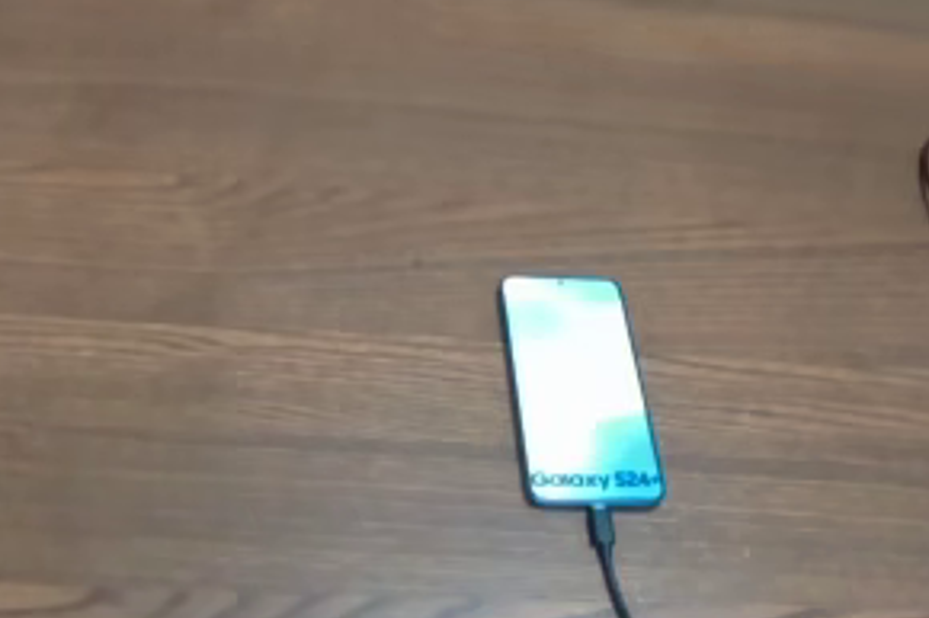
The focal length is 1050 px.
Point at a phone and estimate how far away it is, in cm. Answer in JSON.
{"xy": [581, 405], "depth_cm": 58.0}
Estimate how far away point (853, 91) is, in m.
0.81
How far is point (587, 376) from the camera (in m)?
0.59
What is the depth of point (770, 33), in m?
0.84
